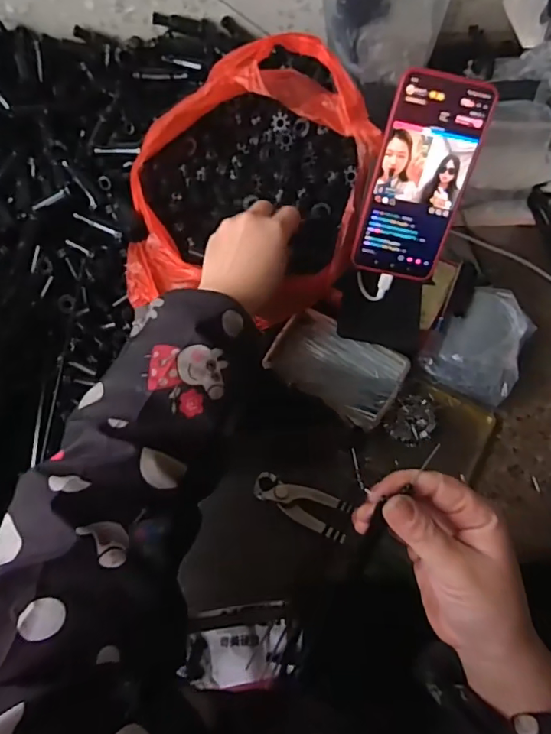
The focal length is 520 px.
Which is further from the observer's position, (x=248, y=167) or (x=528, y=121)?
(x=528, y=121)

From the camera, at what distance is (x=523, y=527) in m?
0.492

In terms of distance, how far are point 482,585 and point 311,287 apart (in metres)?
0.291

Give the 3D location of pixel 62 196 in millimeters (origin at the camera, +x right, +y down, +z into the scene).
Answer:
(-222, -177, 545)

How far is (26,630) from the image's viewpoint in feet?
0.816

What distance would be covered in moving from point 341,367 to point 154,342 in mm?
217

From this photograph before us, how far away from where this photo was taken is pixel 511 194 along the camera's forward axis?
2.104 feet

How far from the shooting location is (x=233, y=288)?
1.366 ft

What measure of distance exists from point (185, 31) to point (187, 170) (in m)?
0.262

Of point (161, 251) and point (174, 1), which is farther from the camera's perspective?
point (174, 1)

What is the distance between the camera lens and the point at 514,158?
2.106 feet

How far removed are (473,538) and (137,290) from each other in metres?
0.370

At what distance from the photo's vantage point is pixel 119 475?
12.30 inches

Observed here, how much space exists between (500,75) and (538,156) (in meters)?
0.120

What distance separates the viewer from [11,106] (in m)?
0.575

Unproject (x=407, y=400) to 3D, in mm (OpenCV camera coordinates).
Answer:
(132, 33, 522)

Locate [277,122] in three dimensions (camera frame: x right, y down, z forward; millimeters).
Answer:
(2, -240, 514)

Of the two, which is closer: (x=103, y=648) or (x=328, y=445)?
(x=103, y=648)

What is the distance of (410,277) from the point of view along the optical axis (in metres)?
0.485

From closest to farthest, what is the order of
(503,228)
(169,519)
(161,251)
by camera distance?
(169,519)
(161,251)
(503,228)

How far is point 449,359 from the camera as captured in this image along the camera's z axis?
513 mm

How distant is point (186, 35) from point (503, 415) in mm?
588

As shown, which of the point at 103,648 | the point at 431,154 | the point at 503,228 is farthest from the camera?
the point at 503,228
